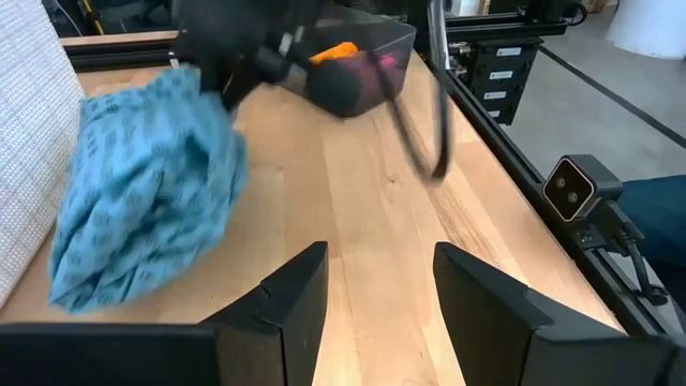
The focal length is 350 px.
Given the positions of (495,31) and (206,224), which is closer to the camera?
(206,224)

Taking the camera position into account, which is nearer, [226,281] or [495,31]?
[226,281]

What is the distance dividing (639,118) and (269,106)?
2.563 m

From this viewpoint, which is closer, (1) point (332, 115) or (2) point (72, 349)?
(2) point (72, 349)

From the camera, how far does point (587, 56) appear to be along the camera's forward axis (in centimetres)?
296.1

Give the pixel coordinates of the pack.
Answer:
(145,198)

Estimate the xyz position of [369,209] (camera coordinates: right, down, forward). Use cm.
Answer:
(2.6, 1.4, 39.7)

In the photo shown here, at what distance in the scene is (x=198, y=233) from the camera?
246mm

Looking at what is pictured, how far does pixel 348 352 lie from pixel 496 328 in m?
0.222

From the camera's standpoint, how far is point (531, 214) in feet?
1.312

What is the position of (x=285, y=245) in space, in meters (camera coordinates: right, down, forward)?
(-0.061, 0.048, 0.351)

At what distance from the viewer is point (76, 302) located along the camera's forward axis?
0.224m

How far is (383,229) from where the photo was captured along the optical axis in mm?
373

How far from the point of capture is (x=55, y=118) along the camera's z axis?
0.375 metres

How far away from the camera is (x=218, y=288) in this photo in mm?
308

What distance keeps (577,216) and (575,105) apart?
242.7 cm

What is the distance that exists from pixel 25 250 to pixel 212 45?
258 mm

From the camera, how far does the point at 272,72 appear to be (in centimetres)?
24.5
